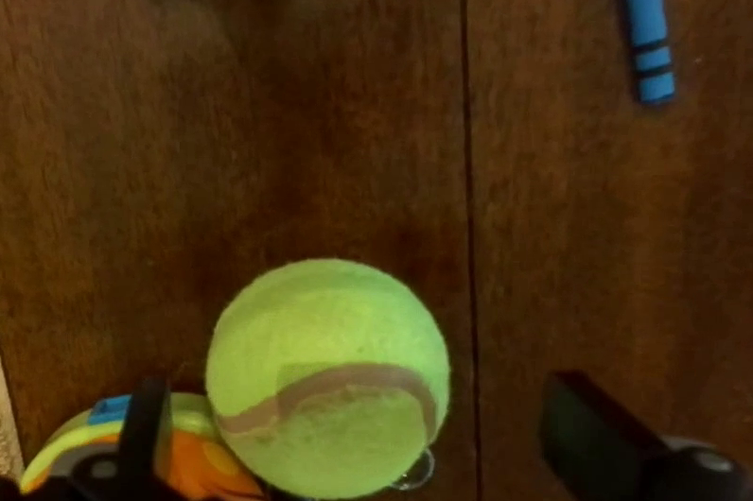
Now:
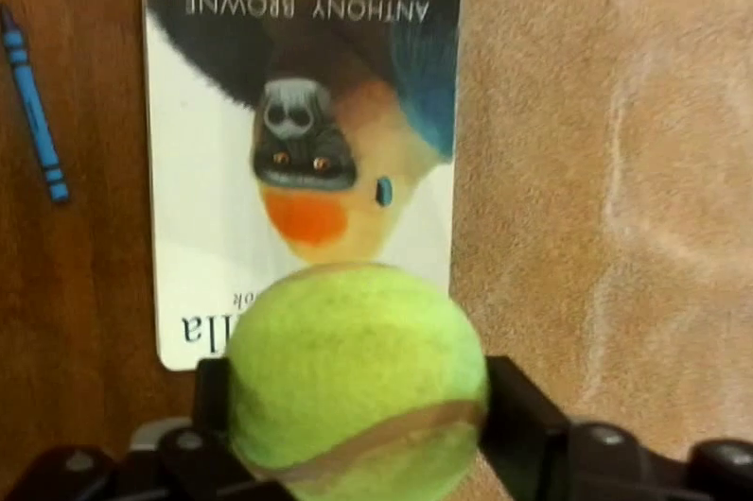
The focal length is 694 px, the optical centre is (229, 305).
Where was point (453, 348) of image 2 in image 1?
moved
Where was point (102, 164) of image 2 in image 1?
[734, 33]
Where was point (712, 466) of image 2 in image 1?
on the gripper
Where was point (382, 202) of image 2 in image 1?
out of view
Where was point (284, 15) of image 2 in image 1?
out of view
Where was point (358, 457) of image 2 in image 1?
moved
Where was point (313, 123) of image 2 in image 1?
out of view
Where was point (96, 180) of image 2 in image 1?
[718, 62]
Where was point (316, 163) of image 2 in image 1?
out of view
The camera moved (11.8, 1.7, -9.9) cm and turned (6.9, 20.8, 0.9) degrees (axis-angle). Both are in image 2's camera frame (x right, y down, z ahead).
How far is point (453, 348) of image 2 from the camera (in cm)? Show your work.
Same point in image 1: it moved, so can't triangulate
Estimated depth ≈ 14.3 cm
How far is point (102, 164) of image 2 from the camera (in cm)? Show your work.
Same point in image 1: (734, 33)
Lens distortion: small
Without the rotation = (734, 33) rotated by (-6.9, -20.8, -0.9) degrees = (405, 156)
Disparity in x = 405 - 102 = 303 px
Pixels from centre = 405 - 229 = 176 px
Depth = (focal length × move right - pixels from centre × move ahead) / disparity = (694 × 11.8 - 176 × (-9.9)) / 303 = (8189.2 - (-1742.4)) / 303 = 9931.6 / 303 = 32.8 cm
